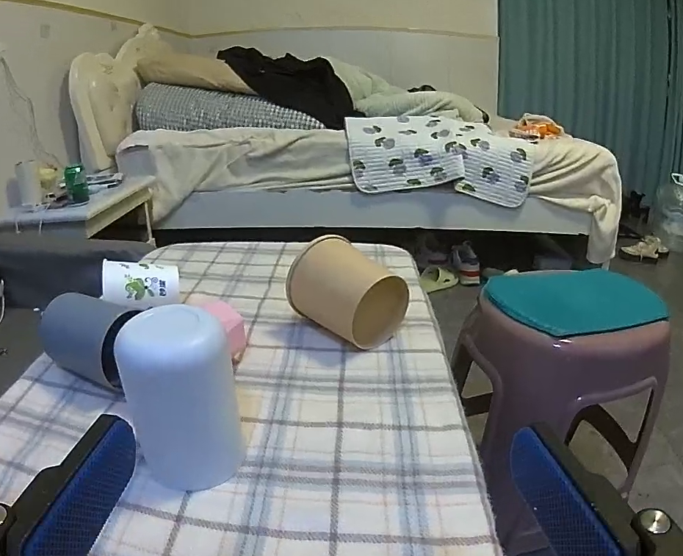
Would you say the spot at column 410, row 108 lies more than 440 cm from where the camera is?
No.
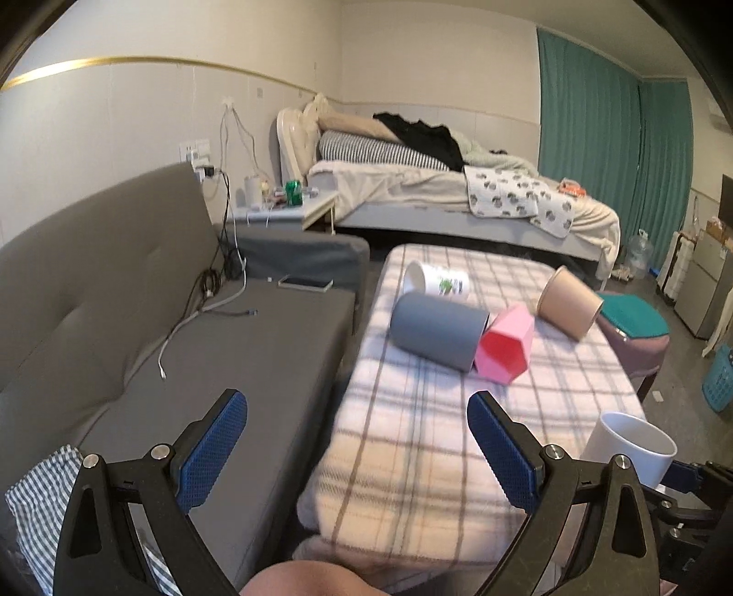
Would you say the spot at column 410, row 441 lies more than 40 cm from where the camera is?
No.
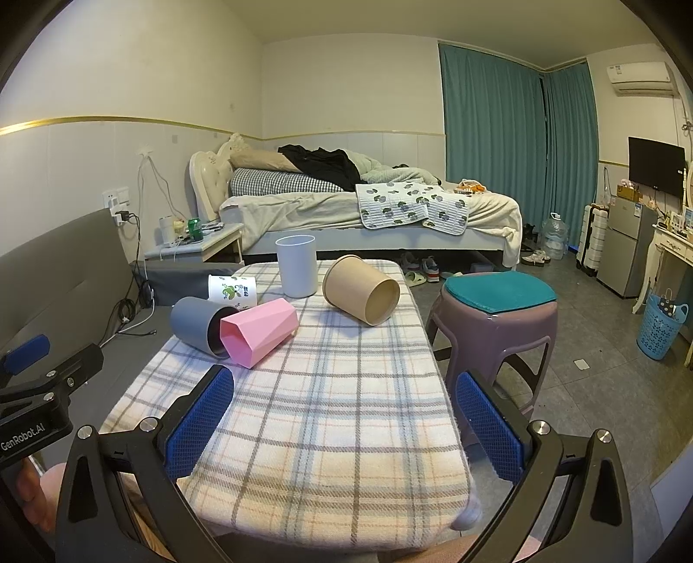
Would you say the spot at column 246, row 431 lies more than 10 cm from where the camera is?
Yes.
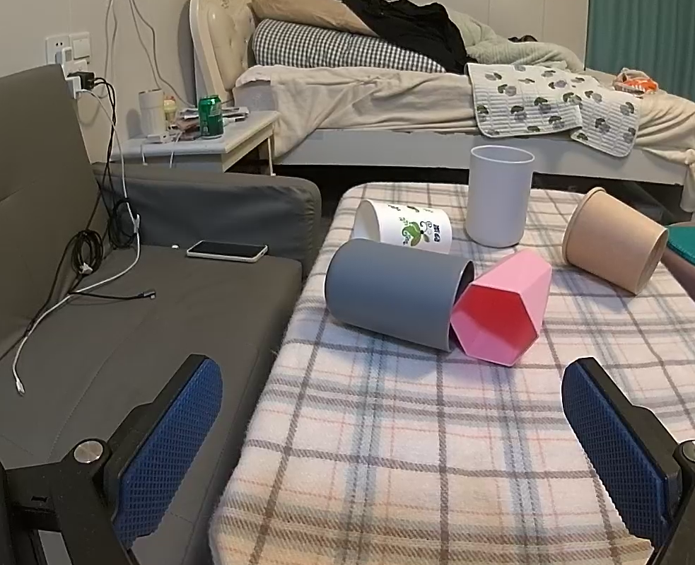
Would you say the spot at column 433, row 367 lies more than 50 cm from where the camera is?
No.
